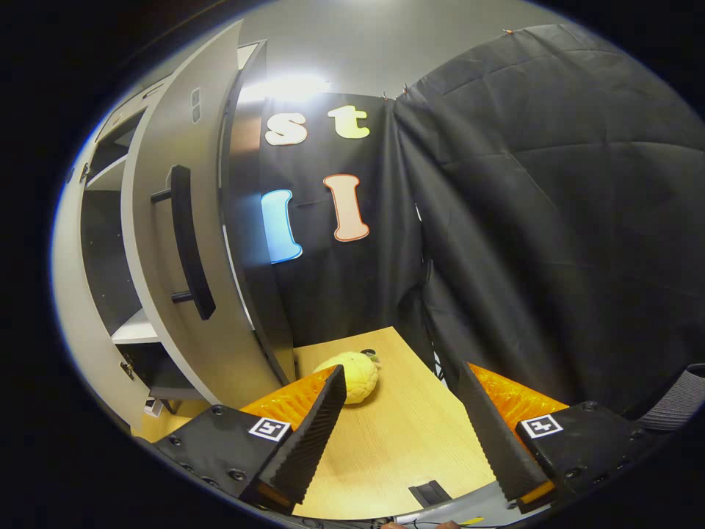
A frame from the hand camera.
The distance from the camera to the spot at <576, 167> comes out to 328 millimetres.
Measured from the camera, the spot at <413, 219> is 1027 millimetres away.
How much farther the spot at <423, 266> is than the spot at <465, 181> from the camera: 335 millimetres.
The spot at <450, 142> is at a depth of 731 millimetres.
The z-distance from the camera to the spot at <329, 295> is 927 millimetres.
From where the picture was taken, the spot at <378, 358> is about 742 millimetres away.
